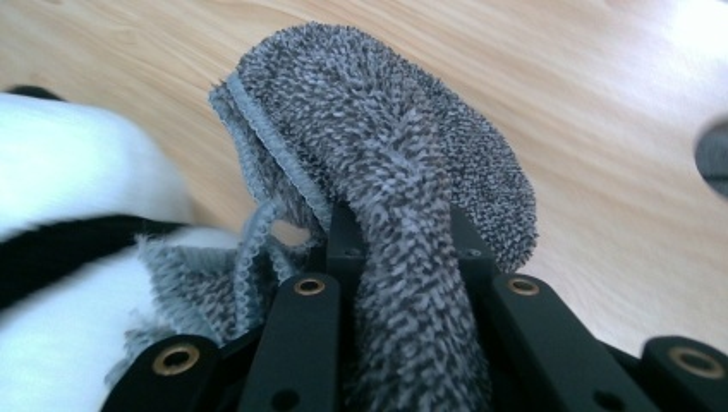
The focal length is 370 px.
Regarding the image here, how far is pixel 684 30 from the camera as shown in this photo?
19.5 centimetres

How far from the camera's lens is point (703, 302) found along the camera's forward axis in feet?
0.506

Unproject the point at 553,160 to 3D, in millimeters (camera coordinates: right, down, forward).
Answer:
(94, -22, 183)

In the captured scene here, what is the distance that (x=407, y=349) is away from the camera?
63mm

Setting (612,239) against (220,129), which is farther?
(220,129)

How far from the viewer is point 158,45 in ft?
0.810

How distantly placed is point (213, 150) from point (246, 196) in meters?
0.038

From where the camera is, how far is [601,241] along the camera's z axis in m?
0.168

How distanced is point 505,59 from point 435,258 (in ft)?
0.566

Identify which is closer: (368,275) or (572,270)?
(368,275)

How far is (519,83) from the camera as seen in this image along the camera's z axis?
0.199m

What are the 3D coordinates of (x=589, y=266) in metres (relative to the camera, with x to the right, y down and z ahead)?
(0.101, 0.027, 0.165)

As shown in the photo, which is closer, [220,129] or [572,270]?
[572,270]

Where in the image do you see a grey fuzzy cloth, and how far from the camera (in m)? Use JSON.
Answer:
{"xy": [404, 196], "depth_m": 0.081}

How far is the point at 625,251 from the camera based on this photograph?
0.165 metres

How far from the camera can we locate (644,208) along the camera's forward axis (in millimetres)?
169

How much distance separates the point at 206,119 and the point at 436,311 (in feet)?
0.657

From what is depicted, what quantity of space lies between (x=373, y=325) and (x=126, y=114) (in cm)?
23.6
